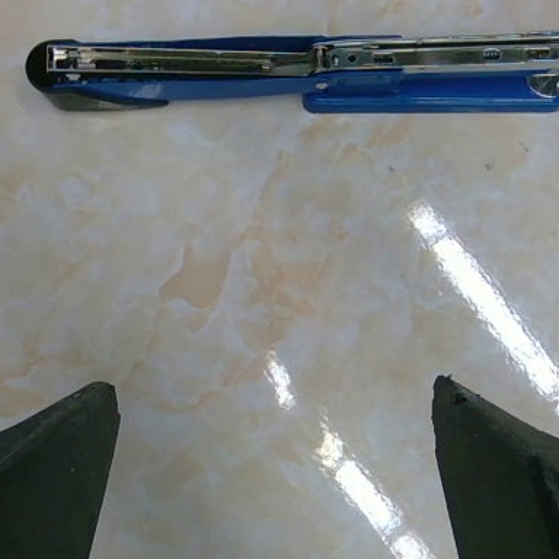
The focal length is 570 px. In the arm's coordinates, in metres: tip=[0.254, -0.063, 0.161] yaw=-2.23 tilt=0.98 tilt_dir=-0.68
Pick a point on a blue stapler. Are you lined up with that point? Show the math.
Blue stapler: pixel (524, 73)
Where the gripper would land if lowered straight down: (266, 389)
Error right in the image ≈ 0.134 m
Error up in the image ≈ 0.163 m
Image right, in the arm's axes = (cos(yaw), sin(yaw)) = (cos(-2.23), sin(-2.23)) = (-0.612, -0.790)
Image up, in the arm's axes = (-sin(yaw), cos(yaw)) = (0.790, -0.612)
Move = error right × image right + error up × image up = 0.134 × (-0.612, -0.790) + 0.163 × (0.790, -0.612) = (0.047, -0.206) m
Goal = tip + move = (0.254, -0.063) + (0.047, -0.206) = (0.301, -0.269) m
Distance to move = √(0.047² + (-0.206)²) = 0.211 m
Lined up (within 0.02 m)? 0.211 ≥ 0.02, so no
